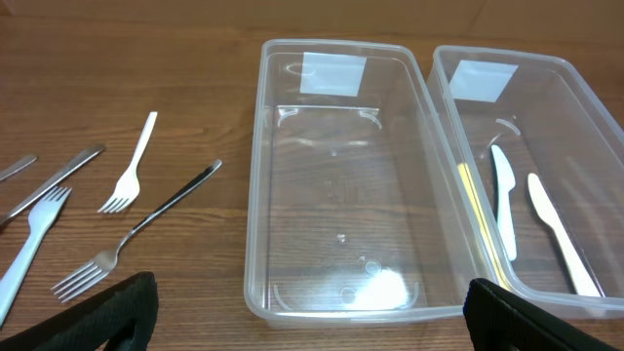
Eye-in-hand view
Input: A point further along the ray from the metal handle at <202, 176> past the pale silvery utensil handle at <508, 228> lies on which side of the pale silvery utensil handle at <508, 228>, right or left? Format: JSON
Output: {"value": "right"}
Input: From the camera's viewpoint, should the metal handle at <202, 176> be moved left or right to close the sideways gap to the pale silvery utensil handle at <508, 228>? Format: JSON
Output: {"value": "right"}
Input: Where would you grab the white fork at <124, 195>, its left or right side, to pull it in toward the middle of the image? Format: JSON
Output: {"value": "right"}
Input: Is the claim 'the white fork at <124, 195> is not on the right side of the photo' correct? Format: JSON
Output: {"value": "yes"}
